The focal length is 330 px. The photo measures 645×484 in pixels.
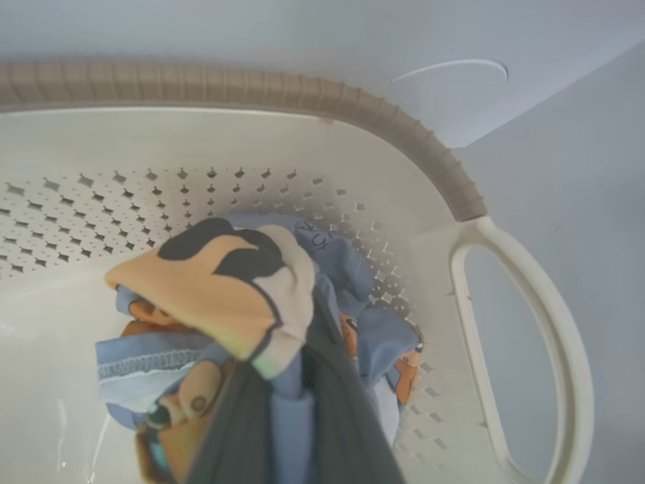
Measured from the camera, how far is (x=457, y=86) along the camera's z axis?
7.48 inches

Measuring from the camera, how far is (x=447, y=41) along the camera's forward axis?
13.8cm

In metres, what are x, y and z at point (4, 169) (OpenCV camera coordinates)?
(-0.101, -0.023, 0.095)

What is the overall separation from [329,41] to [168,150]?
66 mm

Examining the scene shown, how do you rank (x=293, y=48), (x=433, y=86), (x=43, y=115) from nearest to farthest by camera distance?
(x=43, y=115) → (x=293, y=48) → (x=433, y=86)

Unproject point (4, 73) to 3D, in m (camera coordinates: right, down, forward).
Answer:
(-0.079, -0.042, 0.073)

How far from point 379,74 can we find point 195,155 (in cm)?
9.0

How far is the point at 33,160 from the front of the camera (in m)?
0.095

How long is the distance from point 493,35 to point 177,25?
136mm

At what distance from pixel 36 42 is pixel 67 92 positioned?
1.3cm

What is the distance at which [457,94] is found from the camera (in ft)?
0.667

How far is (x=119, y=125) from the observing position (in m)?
0.094

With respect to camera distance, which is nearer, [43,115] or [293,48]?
[43,115]

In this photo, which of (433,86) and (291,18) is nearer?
(291,18)

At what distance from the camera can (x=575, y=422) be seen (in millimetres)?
98

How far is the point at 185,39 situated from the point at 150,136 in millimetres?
31

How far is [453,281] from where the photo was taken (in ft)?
0.395

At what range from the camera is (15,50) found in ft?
0.231

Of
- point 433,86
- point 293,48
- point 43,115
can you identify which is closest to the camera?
point 43,115

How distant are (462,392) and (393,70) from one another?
135mm

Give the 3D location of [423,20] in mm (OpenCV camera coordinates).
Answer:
(36, -80, 118)

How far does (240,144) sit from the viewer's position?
11.2cm
